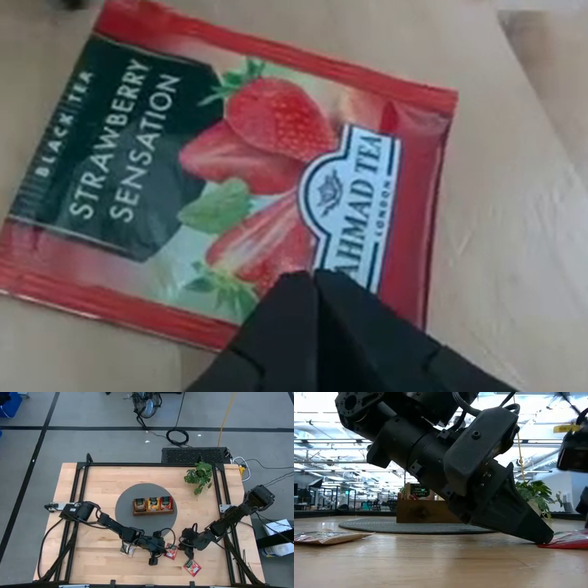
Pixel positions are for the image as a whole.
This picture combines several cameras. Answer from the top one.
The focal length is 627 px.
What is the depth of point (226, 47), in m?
0.148
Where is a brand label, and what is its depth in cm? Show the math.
Pixel: (369, 211)
Edge pixels: (300, 199), (389, 212)
Size in the image = sqrt((389 - 300)^2 + (212 - 199)^2) = 90 px
True size ≈ 1.9 cm
Distance = focal length * true size / size in the image = 627 * 1.9 / 90 = 13.2 cm
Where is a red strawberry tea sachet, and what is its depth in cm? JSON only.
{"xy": [203, 192], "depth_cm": 12.6}
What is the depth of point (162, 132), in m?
0.132
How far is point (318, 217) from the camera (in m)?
0.127
